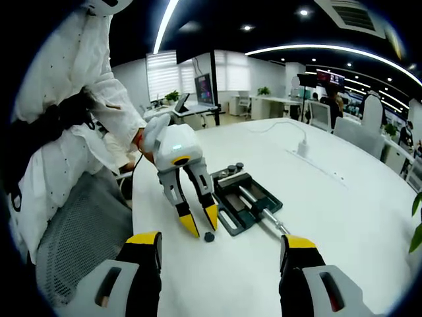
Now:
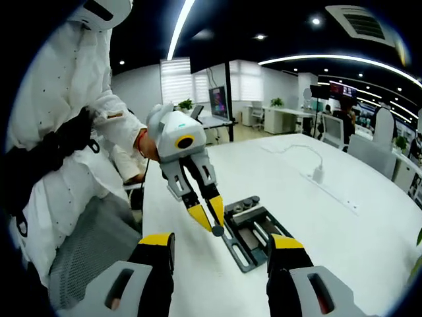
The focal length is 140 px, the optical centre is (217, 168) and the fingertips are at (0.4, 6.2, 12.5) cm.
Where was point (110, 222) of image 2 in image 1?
[100, 196]
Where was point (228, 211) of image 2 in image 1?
[214, 177]
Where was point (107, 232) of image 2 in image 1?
[97, 206]
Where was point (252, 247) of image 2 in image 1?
[238, 209]
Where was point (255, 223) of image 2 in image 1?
[240, 187]
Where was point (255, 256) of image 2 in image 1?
[243, 218]
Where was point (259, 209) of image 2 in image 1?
[243, 175]
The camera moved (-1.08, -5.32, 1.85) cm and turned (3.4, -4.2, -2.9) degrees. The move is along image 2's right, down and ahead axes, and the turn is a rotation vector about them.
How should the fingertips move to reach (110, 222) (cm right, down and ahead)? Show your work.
Match in image 1: (100, 196)
Lens distortion: too large to triangulate
Depth by eye: about 21.9 cm
Right of the camera: about -22.8 cm
Down from the camera: about 11.4 cm
From the fingertips = (right, down, depth) - fingertips = (-22.8, 11.4, 21.9) - (0.4, 6.2, 12.5) = (-23.2, 5.2, 9.4) cm
If I closed now, would that point be between the fingertips? no
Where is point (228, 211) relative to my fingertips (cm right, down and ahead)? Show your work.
Match in image 1: (214, 177)
Lens distortion: small
Corrected for the turn = (214, 177) rotated by (-3.4, 4.2, 2.9) degrees = (224, 185)
Parallax in y = 185 - 211 = -26 px
Pixels from centre = 185 - 168 = 17 px
Depth = (focal length * move down - pixels from centre * move ahead) / parallax = (140 * (-5.32) - 17 * 1.85) / (-26) = (-744.8 - 31.45) / (-26) = -776.25 / (-26) = 29.9 cm
Right of the camera: about 2.5 cm
Down from the camera: about 9.3 cm
From the fingertips = (right, down, depth) - fingertips = (2.5, 9.3, 29.9) - (0.4, 6.2, 12.5) = (2.1, 3.1, 17.4) cm
If I closed now, would that point be between the fingertips? no
